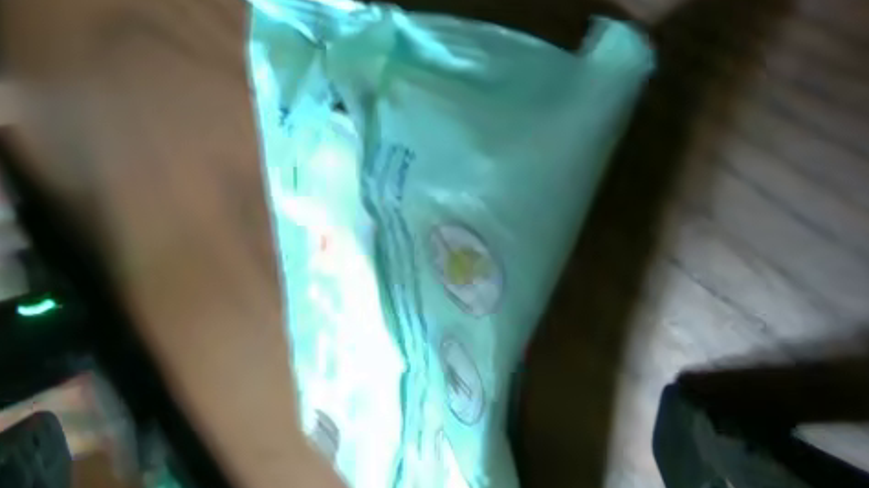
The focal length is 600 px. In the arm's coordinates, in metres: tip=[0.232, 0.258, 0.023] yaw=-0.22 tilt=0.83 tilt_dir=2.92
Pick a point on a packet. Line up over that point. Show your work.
Packet: at (409, 252)
Spot straight below the gripper: (435, 391)
Gap right in the image: about -0.007 m
Gap up in the image: about 0.026 m
Image right, in the arm's axes = (cos(yaw), sin(yaw)) = (cos(-0.22), sin(-0.22)) = (0.976, -0.218)
Image up, in the arm's axes = (-sin(yaw), cos(yaw)) = (0.218, 0.976)
Move = gap right * image right + gap up * image up = -0.007 * (0.976, -0.218) + 0.026 * (0.218, 0.976) = (-0.001, 0.027) m
Goal = tip + move = (0.232, 0.258) + (-0.001, 0.027) = (0.231, 0.285) m
Length of the move = sqrt((-0.001)^2 + 0.027^2) = 0.027 m
Already lined up (within 0.02 m)? 0.027 >= 0.02, so no
